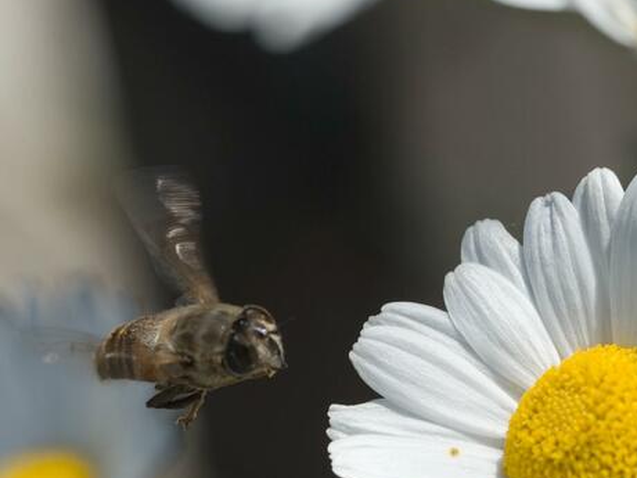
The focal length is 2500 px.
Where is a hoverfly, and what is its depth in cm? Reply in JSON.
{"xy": [195, 317], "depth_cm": 17.4}
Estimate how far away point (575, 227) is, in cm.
16.9
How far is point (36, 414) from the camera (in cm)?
23.7
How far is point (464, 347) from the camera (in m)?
0.174
